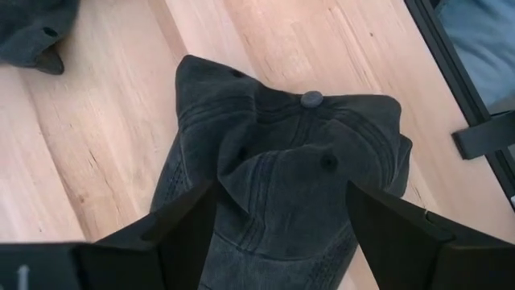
Query: fingertips to the cloth near column 478, row 20, forward component along the tool axis only?
a. 0.025 meters b. 0.048 meters c. 0.089 meters d. 0.167 meters
Result: d. 0.167 meters
Query: The gripper needs to line up with the dark grey hat near column 36, row 20; what side-to-side move does that take?
a. 0.181 meters left b. 0.181 meters right
Result: a. 0.181 meters left
Query: Vertically, in the gripper's view, how far is the cloth near column 478, row 20 from the jaws' center line?
a. 0.084 meters up b. 0.084 meters down
Result: a. 0.084 meters up
Query: Along the gripper's forward direction, how far do the fingertips have left to the dark grey hat near column 36, row 20?
a. 0.121 meters b. 0.080 meters
Result: a. 0.121 meters
Query: Looking at the image, how far left or right of the fingertips is the cloth near column 478, row 20?
a. 0.190 meters left b. 0.190 meters right
Result: b. 0.190 meters right
Query: wrist view, how much up or down to line the jaws with the dark grey hat near column 36, row 20?
a. 0.079 meters down b. 0.079 meters up
Result: b. 0.079 meters up
